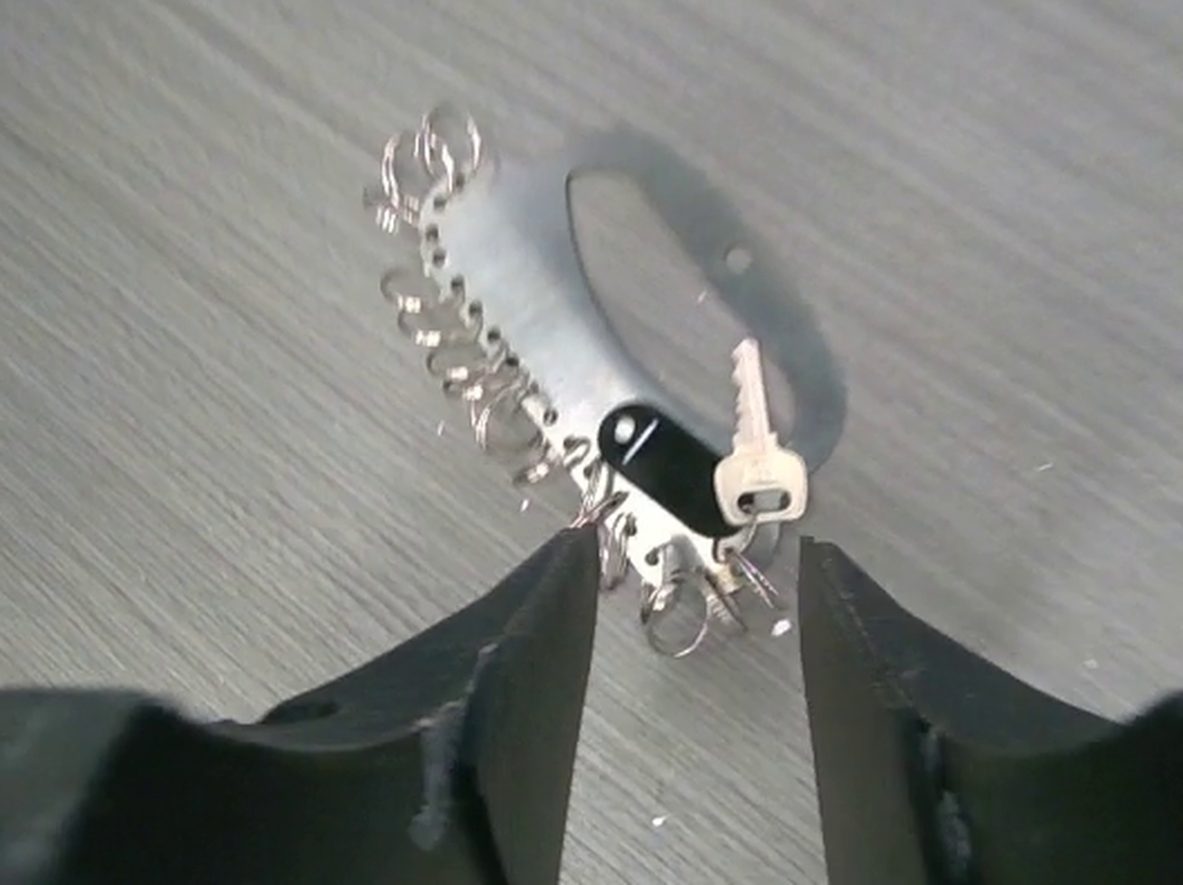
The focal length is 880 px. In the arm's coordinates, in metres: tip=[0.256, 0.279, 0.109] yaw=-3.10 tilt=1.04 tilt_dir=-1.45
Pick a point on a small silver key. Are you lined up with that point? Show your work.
Small silver key: pixel (759, 479)
Where the gripper would land, going straight down: (745, 575)
Gap right in the picture ≈ 0.004 m
Gap up in the picture ≈ 0.026 m
Picture right, in the arm's axes = (cos(yaw), sin(yaw)) = (cos(-3.10), sin(-3.10)) = (-0.999, -0.042)
Picture up, in the arm's axes = (-sin(yaw), cos(yaw)) = (0.042, -0.999)
Move = gap right × picture right + gap up × picture up = 0.004 × (-0.999, -0.042) + 0.026 × (0.042, -0.999) = (-0.003, -0.026) m
Goal = tip + move = (0.256, 0.279) + (-0.003, -0.026) = (0.253, 0.253) m
Length of the move = √((-0.003)² + (-0.026)²) = 0.026 m
Lined up (within 0.02 m)? 0.026 ≥ 0.02, so no
